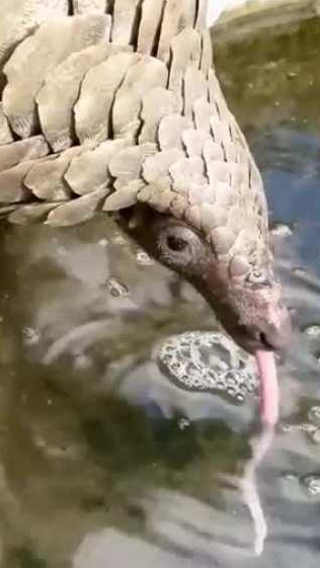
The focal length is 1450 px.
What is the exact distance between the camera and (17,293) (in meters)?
0.80

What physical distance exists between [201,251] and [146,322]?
0.16m

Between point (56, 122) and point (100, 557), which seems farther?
point (100, 557)

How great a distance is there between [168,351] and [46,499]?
123mm

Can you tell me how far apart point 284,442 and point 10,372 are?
153 mm

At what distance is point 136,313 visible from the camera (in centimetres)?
82

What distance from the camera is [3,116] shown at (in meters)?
0.60

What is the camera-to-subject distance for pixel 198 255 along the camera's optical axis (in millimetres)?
664

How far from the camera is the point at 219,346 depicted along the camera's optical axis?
80 centimetres

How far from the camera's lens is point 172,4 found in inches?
24.7

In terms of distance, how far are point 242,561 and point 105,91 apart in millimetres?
261

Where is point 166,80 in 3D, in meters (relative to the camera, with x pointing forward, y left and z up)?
(0.63, 0.00, 0.09)

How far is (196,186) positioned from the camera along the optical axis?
2.07 feet

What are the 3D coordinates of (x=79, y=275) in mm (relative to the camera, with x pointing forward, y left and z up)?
(836, 46, 5)

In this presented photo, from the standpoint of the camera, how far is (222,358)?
31.7 inches

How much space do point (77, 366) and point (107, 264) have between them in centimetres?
8

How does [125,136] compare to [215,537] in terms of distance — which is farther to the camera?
[215,537]

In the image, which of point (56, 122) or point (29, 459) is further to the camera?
point (29, 459)

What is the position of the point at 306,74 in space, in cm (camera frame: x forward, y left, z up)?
(96, -10, 14)

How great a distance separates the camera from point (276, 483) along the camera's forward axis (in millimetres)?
772

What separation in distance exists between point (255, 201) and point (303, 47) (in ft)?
1.06
